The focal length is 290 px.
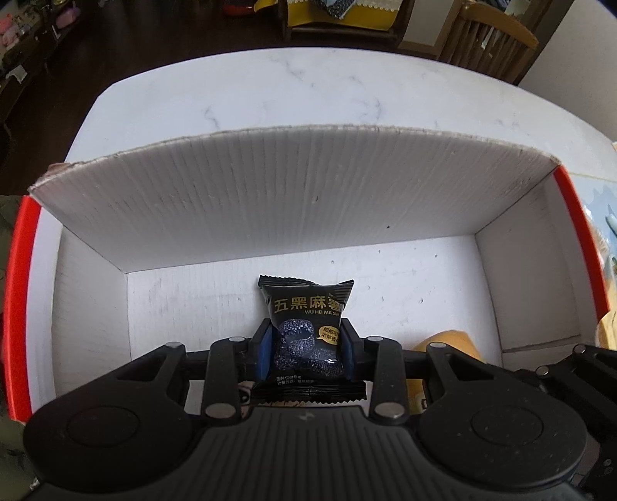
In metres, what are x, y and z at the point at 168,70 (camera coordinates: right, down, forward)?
(-0.158, -0.216, 0.255)

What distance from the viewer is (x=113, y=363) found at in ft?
0.44

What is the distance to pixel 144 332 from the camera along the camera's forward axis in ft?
0.54

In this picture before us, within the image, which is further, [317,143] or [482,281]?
[482,281]

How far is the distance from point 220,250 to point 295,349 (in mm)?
79

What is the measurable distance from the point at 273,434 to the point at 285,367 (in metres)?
0.07

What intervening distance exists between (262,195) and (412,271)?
0.12 m

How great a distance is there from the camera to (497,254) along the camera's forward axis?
0.613 ft

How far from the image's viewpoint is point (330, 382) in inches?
4.80

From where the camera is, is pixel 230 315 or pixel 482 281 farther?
pixel 482 281

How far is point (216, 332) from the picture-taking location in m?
0.17

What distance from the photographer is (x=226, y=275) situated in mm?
183

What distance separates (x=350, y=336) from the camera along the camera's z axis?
0.12 m

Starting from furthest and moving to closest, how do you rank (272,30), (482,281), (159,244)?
(272,30) > (482,281) > (159,244)

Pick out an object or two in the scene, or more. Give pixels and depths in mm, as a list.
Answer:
- black snack packet (307, 320): 138 mm
- white cardboard box (293, 193): 130 mm

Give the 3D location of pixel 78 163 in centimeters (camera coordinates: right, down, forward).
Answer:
(-8.8, -3.7, 8.2)

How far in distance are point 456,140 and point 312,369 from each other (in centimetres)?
12.0

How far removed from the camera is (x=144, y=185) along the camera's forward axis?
103 millimetres
